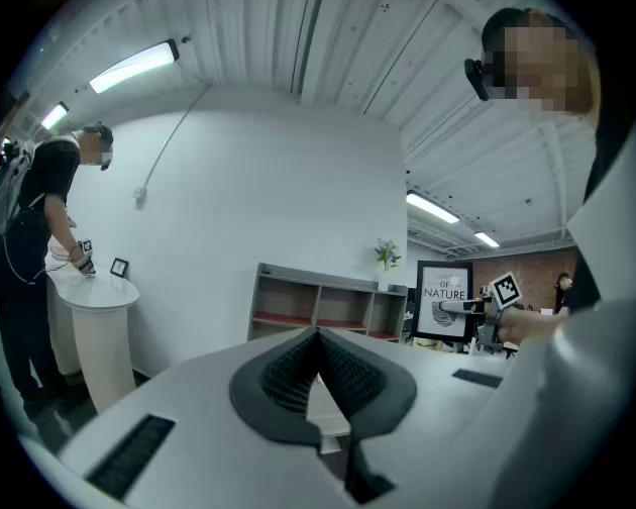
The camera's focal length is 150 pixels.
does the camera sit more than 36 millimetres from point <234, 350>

Yes

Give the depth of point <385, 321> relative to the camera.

964 millimetres

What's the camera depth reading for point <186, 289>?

703 millimetres

